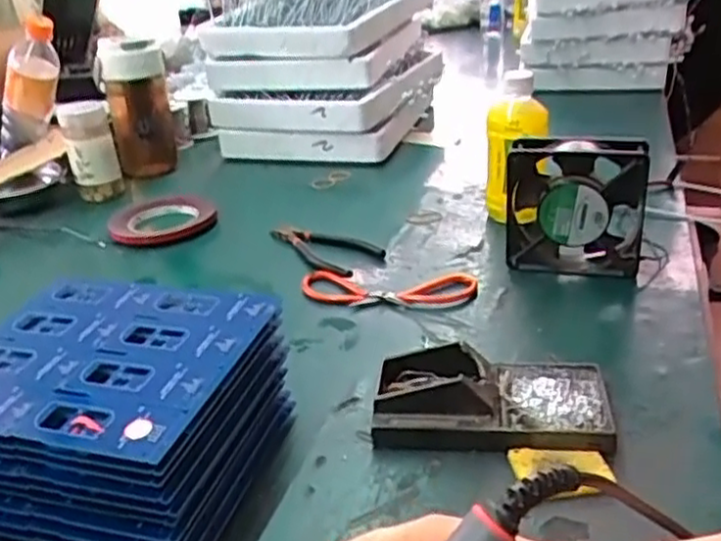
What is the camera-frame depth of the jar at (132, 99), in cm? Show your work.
Edges: (126, 39), (147, 178)
True span parallel to the image plane ≈ 19.2 cm
Span in the image = √((147 - 126)² + (178 - 39)²) = 141 px
Focal length ≈ 720 px
Distance = focal length · true span / span in the image = 720 · 19.2 / 141 = 98.0 cm
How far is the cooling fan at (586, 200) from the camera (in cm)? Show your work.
Edges: (506, 208), (645, 208)
True span parallel to the image plane ≈ 13.0 cm
Span in the image = 645 - 506 = 139 px
Distance = focal length · true span / span in the image = 720 · 13.0 / 139 = 67.3 cm
